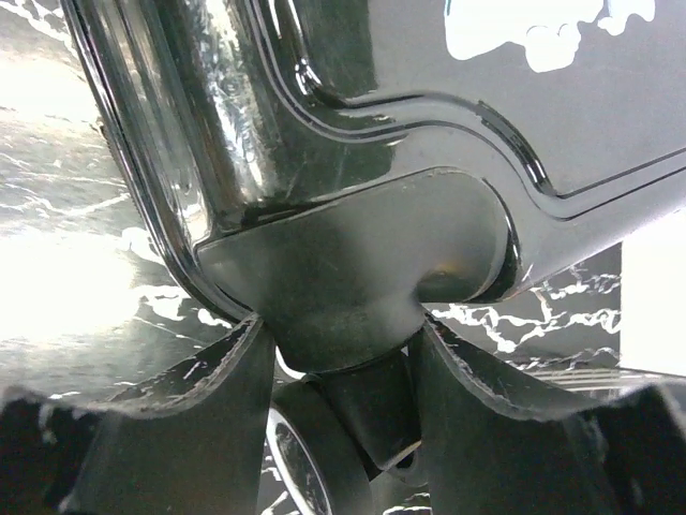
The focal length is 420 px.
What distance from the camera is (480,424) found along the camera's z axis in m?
0.077

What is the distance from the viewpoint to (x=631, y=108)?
0.462ft

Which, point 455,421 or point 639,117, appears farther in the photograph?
point 639,117

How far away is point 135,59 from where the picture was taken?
10.0 cm

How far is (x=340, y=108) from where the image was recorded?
0.100 metres

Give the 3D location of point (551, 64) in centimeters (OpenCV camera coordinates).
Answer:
(6.3, -6.1, 12.8)

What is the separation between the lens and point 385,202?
0.106 meters

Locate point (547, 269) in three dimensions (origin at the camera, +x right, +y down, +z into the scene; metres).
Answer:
(0.066, 0.003, 0.137)

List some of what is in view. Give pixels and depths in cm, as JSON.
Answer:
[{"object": "wheel", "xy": [312, 456], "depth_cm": 12.0}]

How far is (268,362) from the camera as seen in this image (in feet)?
0.444

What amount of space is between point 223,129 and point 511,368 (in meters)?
0.084

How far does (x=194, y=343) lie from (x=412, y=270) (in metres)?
0.232

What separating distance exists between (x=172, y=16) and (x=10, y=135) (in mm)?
239

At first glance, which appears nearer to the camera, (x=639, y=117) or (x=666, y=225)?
(x=639, y=117)

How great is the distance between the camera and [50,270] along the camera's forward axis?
0.265 m

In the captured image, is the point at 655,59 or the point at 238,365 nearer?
the point at 238,365

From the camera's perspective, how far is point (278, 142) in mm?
98

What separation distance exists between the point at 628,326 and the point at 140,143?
55.6cm
